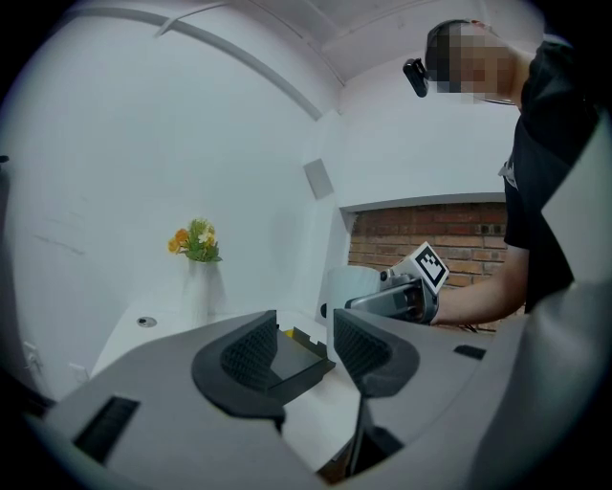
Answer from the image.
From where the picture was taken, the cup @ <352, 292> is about 6.5 inches away.
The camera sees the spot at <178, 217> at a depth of 16.3 inches.
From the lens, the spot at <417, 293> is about 6.2 inches away.
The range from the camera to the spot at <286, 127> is 28.1 inches.
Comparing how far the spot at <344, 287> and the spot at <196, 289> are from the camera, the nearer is the spot at <344, 287>.
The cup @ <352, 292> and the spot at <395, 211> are 29.5 inches apart.
